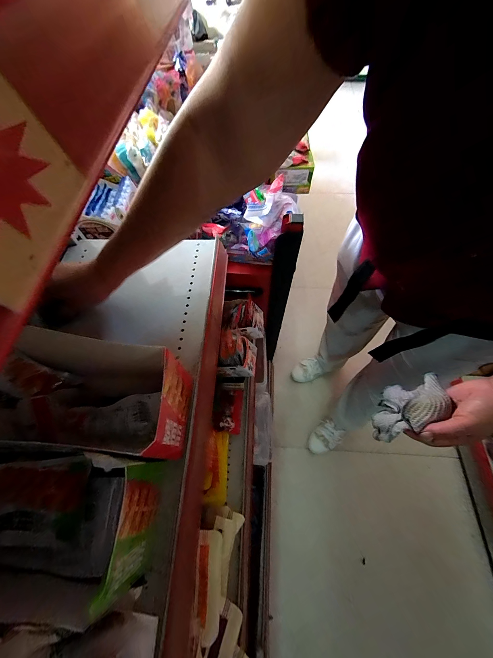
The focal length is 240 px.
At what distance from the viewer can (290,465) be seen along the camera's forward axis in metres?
1.469

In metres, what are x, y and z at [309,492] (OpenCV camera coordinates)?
(0.336, 0.868, 1.301)

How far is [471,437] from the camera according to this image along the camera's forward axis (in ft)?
1.085

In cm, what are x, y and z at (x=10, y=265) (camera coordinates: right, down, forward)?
(-6.0, -1.6, 6.2)

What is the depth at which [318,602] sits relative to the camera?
0.829m

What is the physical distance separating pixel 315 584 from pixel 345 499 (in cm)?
40.7

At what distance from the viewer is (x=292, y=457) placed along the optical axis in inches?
59.55

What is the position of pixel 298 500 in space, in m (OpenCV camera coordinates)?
(0.275, 0.903, 1.287)

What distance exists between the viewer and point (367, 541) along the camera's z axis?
40.02 inches

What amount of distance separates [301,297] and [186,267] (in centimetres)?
95.9

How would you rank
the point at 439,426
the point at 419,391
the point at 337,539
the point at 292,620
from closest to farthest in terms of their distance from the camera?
the point at 439,426, the point at 419,391, the point at 292,620, the point at 337,539

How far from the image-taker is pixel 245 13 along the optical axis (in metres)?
0.167

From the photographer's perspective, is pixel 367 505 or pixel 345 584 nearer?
pixel 345 584

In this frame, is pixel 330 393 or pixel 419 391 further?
pixel 330 393

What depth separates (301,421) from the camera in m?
1.042

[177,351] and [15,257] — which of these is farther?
[177,351]

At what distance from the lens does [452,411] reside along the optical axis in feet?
1.154

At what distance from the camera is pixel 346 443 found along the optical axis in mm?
1028

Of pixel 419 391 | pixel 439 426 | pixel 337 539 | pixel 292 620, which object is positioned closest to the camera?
pixel 439 426

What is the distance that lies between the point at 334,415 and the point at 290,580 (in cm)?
63.9

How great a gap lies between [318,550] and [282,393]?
26.18 inches

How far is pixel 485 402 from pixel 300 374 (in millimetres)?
801

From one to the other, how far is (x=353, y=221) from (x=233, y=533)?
67.0 cm
